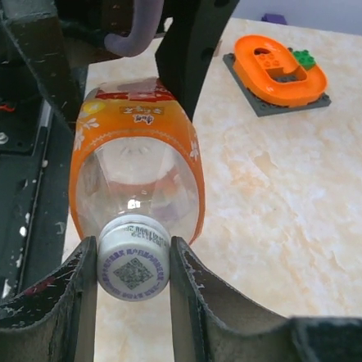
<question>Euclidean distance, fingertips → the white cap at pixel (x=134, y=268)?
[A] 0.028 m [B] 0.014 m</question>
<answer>B</answer>
